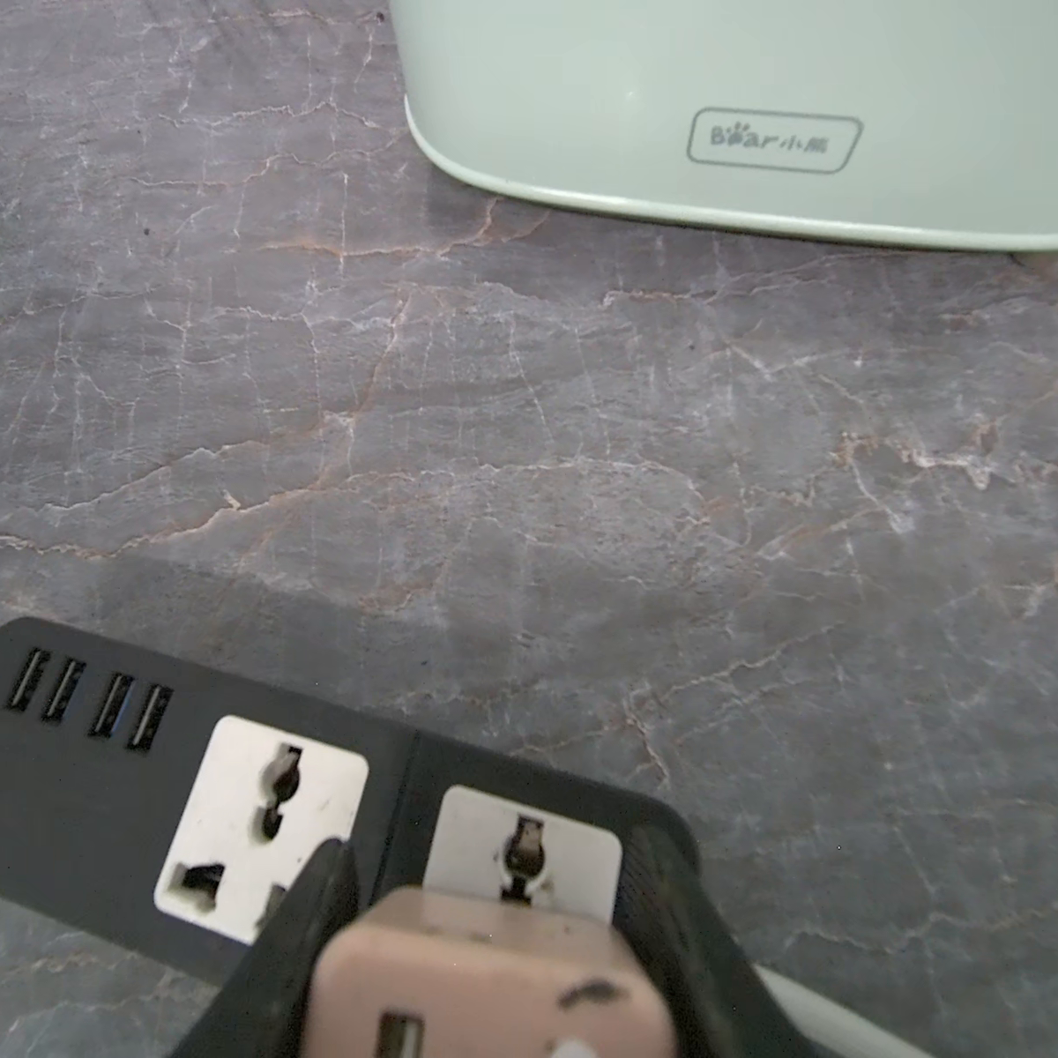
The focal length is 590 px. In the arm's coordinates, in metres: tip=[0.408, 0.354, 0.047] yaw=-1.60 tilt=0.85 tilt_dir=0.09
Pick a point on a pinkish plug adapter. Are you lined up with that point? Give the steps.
Pinkish plug adapter: pixel (467, 979)
Going straight down, the gripper lands at: (493, 864)
Gap right in the picture: about 0.001 m
Gap up in the picture: about -0.007 m
Picture right, in the arm's axes = (cos(yaw), sin(yaw)) = (cos(-1.60), sin(-1.60)) = (-0.029, -1.000)
Picture up, in the arm's axes = (-sin(yaw), cos(yaw)) = (1.000, -0.029)
Move = gap right * picture right + gap up * picture up = 0.001 * (-0.029, -1.000) + (-0.007) * (1.000, -0.029) = (-0.007, -0.001) m
Target = tip + move = (0.408, 0.354) + (-0.007, -0.001) = (0.401, 0.353) m
Length of the move = sqrt((-0.007)^2 + (-0.001)^2) = 0.007 m
Lined up (within 0.02 m)? 0.007 < 0.02, so yes
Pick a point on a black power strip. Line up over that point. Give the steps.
Black power strip: pixel (46, 788)
Going straight down, the gripper lands at: (493, 864)
Gap right in the picture: about -0.093 m
Gap up in the picture: about 0.009 m
Picture right, in the arm's axes = (cos(yaw), sin(yaw)) = (cos(-1.60), sin(-1.60)) = (-0.029, -1.000)
Picture up, in the arm's axes = (-sin(yaw), cos(yaw)) = (1.000, -0.029)
Move = gap right * picture right + gap up * picture up = -0.093 * (-0.029, -1.000) + 0.009 * (1.000, -0.029) = (0.012, 0.093) m
Target = tip + move = (0.408, 0.354) + (0.012, 0.093) = (0.420, 0.447) m
Length of the move = sqrt(0.012^2 + 0.093^2) = 0.094 m
Lined up to begin with (within 0.02 m)? 0.094 >= 0.02, so no
